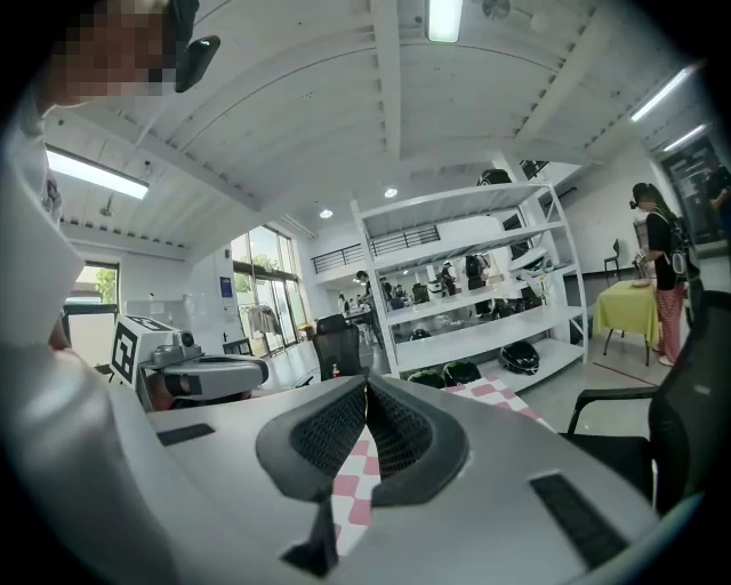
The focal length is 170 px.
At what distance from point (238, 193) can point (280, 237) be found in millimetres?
4921

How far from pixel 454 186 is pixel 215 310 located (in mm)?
7940

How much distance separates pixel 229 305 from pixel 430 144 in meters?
4.57

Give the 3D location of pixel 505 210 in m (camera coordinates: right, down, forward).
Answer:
(1.683, -0.981, 1.657)

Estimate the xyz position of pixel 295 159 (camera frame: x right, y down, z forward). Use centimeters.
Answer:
(-80.1, -147.7, 157.4)

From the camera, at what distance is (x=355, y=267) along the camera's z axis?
6168 millimetres

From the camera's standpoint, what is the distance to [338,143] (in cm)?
152.6

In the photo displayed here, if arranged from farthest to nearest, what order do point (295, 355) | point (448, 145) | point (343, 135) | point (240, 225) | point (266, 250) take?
point (266, 250)
point (295, 355)
point (240, 225)
point (448, 145)
point (343, 135)

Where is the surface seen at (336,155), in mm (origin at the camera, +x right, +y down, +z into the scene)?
(-357, -1585, 1702)

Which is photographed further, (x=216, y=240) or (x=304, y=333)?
(x=304, y=333)

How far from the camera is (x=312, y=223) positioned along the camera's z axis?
621.6cm

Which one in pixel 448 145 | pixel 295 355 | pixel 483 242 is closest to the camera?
pixel 483 242

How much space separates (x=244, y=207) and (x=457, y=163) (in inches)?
110.70

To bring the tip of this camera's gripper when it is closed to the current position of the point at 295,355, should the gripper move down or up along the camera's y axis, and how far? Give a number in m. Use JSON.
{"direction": "down", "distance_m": 1.625}

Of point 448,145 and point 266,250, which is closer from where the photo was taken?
point 448,145

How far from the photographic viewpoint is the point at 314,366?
3.07 m

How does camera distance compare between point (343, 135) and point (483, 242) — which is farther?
point (343, 135)

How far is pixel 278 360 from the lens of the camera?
395.4 cm

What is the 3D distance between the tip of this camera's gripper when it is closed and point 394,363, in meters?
1.22

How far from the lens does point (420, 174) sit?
520.6 centimetres

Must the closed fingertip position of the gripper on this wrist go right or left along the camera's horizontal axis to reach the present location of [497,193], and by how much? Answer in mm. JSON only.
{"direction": "right", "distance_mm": 1200}

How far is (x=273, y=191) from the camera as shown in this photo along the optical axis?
1.95 m

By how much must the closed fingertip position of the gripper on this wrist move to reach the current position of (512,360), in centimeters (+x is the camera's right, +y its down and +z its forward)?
(138.9, 60.4, 118.7)

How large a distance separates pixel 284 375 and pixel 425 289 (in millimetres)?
5155

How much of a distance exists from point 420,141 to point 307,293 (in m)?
5.60

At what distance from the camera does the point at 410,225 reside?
172.9 centimetres

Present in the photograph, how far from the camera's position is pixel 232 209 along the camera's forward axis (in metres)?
1.99
